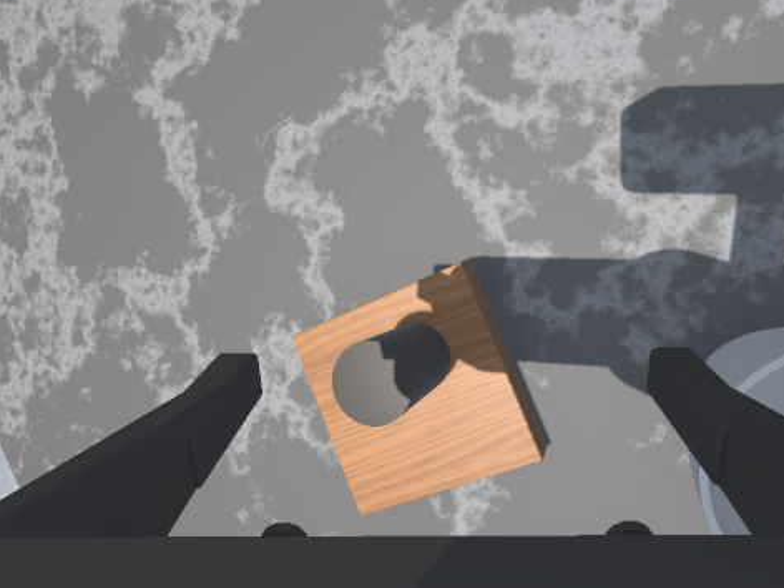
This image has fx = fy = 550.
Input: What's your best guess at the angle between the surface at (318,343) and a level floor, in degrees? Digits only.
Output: 0
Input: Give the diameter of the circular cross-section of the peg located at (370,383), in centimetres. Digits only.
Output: 3
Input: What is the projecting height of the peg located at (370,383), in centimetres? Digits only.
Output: 5
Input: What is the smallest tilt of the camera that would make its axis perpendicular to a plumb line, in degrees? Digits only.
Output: 68
